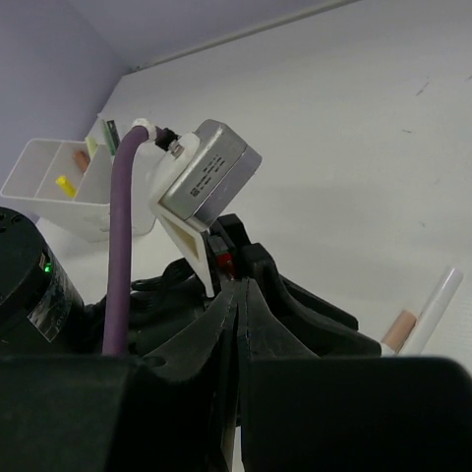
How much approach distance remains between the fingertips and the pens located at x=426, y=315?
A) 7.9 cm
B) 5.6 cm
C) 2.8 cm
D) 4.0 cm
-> B
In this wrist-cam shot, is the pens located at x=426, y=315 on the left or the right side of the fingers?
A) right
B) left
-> A
